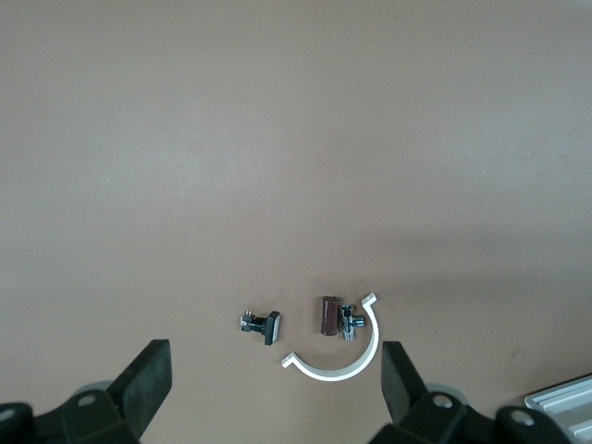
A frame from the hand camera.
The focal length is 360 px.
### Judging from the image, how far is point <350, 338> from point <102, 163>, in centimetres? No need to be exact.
My estimate is 52 cm.

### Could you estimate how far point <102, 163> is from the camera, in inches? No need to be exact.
24 in or so.

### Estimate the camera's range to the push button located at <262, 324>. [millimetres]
About 604 mm from the camera.

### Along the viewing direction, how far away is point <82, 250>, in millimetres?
Somewhere near 622 mm.

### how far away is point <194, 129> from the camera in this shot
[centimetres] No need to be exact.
Close to 60 cm.

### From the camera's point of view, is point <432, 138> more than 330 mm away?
Yes.

